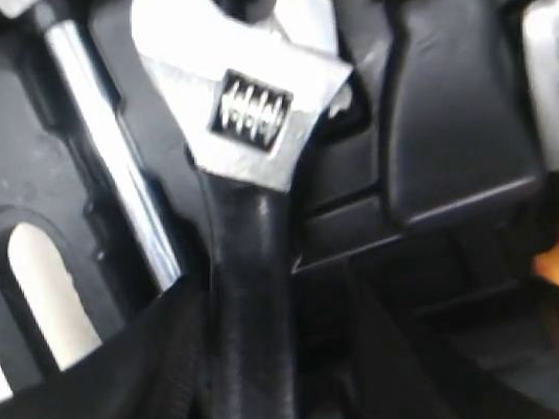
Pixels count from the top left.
Input: When you look at this photo, can you tell me which of the two, the silver adjustable wrench at (243,113) or point (167,245), is positioned farther away from the camera that took it?
Output: point (167,245)
Input: What's the distance from my viewpoint to point (238,23)?
Output: 10.7 centimeters
Input: Camera-to-point (50,369) range?
Output: 15.3 centimeters
Input: At what distance from the camera does point (526,354) appear?
Output: 12.3 centimeters
Input: Is point (316,63) nearer the camera than point (65,121) is? Return a boolean.
Output: true
